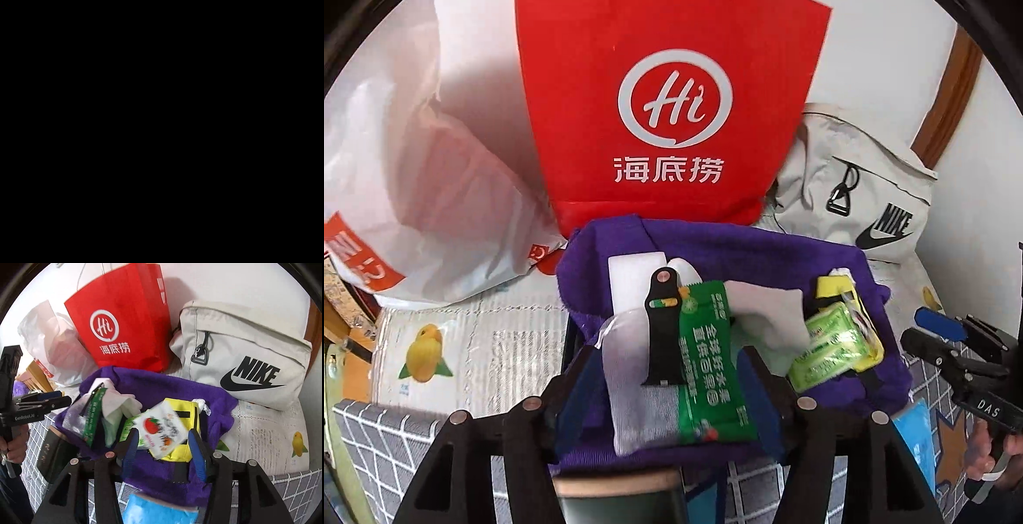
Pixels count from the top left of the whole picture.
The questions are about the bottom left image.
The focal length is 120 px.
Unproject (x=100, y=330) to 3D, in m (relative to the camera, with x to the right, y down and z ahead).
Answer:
(-0.146, -0.161, 0.226)

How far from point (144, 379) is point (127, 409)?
10.2 centimetres

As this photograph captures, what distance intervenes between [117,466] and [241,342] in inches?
9.20

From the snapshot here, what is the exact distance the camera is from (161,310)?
214 mm

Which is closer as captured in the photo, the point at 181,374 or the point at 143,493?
the point at 143,493

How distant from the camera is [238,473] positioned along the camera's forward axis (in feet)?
0.20

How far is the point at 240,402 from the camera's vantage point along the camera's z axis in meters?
0.23

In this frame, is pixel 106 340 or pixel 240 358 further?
pixel 106 340

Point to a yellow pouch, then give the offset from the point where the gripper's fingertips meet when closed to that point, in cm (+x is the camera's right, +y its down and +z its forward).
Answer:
(183, 418), offset (3.0, -0.6, 6.6)

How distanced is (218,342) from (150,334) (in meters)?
0.13

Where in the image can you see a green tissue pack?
(128,429)

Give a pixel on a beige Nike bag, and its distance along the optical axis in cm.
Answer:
(241, 359), 17.3 cm

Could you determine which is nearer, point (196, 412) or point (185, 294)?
point (196, 412)

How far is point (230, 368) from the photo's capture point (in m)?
0.19

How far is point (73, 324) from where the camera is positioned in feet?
1.03

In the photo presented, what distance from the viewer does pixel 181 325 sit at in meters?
0.21

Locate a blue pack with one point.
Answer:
(157,512)

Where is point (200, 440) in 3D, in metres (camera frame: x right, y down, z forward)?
(0.030, 0.033, 0.094)

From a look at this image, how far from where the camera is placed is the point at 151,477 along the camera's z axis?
16.9 cm

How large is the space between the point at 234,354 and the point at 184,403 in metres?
0.12

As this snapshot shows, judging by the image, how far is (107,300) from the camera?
6.43 inches
